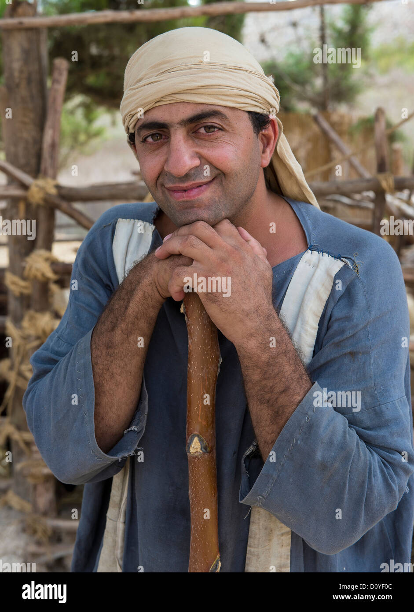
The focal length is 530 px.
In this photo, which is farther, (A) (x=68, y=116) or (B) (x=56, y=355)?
(A) (x=68, y=116)

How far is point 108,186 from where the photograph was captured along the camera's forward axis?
10.5 feet

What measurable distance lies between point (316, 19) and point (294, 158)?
1194cm

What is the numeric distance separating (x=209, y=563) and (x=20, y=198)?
2.57 meters

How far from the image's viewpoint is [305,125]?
8852mm

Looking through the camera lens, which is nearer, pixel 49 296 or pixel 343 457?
pixel 343 457

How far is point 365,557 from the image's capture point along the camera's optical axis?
1521mm

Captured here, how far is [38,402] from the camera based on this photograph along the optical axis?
1.46m

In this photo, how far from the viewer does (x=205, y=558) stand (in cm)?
130

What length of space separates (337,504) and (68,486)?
10.5ft

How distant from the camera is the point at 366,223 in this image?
4.47m

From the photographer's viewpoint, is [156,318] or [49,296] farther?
[49,296]

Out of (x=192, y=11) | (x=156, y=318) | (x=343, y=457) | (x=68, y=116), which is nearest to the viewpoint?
(x=343, y=457)

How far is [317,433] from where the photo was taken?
117cm

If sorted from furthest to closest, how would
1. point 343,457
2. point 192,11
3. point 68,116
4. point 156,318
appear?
point 68,116 → point 192,11 → point 156,318 → point 343,457

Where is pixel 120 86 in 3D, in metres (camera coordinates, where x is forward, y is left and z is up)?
(5.42, 0.88, 2.24)

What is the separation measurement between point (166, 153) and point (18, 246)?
7.44 ft

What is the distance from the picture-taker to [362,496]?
3.91 ft

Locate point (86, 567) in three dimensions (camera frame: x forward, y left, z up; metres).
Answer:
(1.75, 0.40, -0.86)

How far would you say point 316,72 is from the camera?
1034cm

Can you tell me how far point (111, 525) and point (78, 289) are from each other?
0.73 meters

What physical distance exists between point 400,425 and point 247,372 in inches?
15.2

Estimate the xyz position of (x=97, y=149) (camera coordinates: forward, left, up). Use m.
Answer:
(14.59, 3.02, 4.29)
